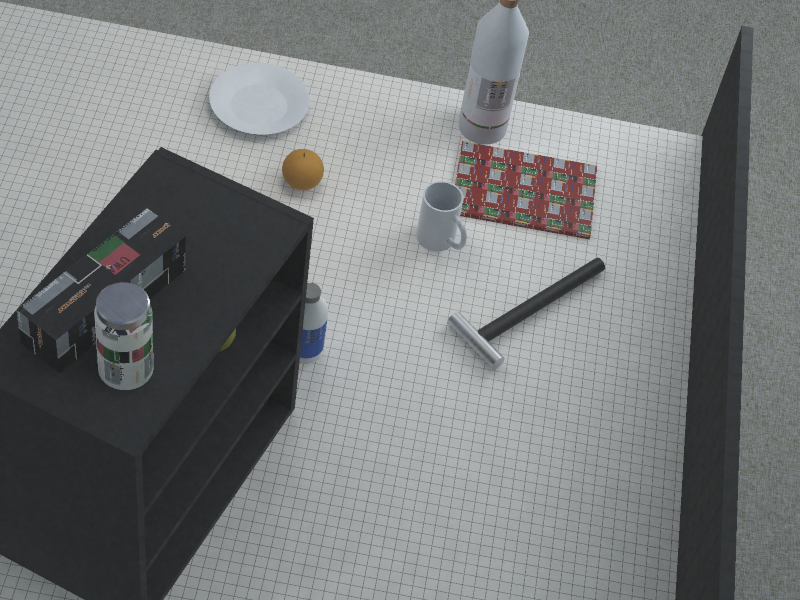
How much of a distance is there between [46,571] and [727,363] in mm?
1000

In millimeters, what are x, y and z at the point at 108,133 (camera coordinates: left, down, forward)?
(502, -287, 2781)

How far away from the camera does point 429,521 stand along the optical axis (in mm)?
2380

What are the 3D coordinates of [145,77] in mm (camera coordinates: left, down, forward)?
(453, -396, 2872)

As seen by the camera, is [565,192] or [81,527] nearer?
[81,527]

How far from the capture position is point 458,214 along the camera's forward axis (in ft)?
8.680

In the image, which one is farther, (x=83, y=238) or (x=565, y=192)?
(x=565, y=192)

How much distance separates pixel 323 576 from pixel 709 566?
54.6 cm

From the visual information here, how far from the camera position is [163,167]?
84.56 inches

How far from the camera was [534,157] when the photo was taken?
2.841 m

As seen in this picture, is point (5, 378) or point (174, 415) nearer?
point (5, 378)

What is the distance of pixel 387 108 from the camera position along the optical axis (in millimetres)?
2890

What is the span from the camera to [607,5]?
4134 millimetres

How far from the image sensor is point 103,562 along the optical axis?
2.125 meters

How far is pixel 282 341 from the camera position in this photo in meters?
2.336

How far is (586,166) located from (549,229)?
0.167m

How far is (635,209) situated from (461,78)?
1.201 metres

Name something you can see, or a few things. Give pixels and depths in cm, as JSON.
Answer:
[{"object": "book", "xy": [526, 190], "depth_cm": 279.1}, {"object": "jar", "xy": [124, 336], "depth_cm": 183.5}]
